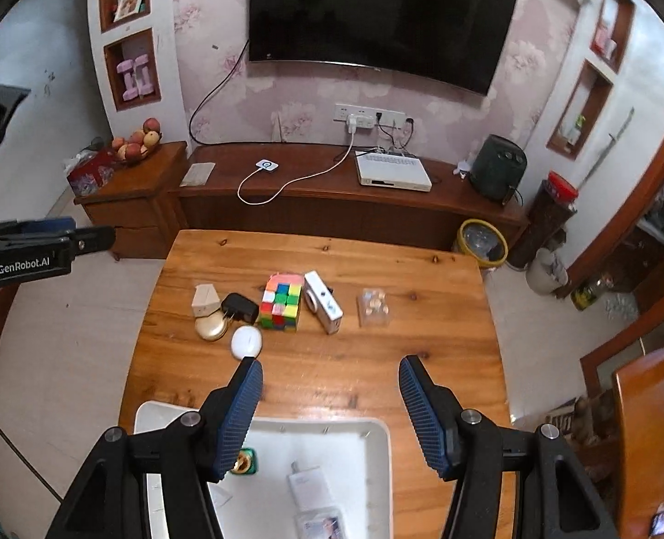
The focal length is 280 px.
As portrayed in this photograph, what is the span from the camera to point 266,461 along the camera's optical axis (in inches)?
12.17

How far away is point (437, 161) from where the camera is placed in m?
1.374

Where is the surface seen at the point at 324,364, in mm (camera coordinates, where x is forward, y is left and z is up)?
(407, 11, -142)

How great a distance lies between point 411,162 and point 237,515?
1.381m

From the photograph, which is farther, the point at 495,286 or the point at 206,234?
the point at 495,286

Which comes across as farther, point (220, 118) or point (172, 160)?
point (220, 118)

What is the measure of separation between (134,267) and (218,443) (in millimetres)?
1521

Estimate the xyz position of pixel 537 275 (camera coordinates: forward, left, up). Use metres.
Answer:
(1.321, -1.177, -0.016)

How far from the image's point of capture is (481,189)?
1222 millimetres

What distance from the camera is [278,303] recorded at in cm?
40.1

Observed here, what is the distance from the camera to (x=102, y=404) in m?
0.788

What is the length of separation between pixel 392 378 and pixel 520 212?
1304 mm

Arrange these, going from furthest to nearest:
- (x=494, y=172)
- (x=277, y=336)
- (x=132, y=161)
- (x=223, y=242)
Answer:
1. (x=494, y=172)
2. (x=132, y=161)
3. (x=223, y=242)
4. (x=277, y=336)

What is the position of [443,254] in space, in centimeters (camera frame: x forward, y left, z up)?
(57.0, -23.7, 3.3)

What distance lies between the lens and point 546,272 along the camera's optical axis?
1252 mm

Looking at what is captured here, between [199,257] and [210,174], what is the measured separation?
79.3 centimetres

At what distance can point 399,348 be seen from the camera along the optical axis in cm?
43.4

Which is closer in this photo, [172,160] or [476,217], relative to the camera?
[172,160]

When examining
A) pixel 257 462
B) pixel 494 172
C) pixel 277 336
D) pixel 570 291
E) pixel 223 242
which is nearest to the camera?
pixel 257 462

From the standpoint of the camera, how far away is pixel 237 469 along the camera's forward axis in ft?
0.875

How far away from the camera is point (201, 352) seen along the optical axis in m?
0.393

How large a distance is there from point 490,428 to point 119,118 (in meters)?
1.611

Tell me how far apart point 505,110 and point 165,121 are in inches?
65.36
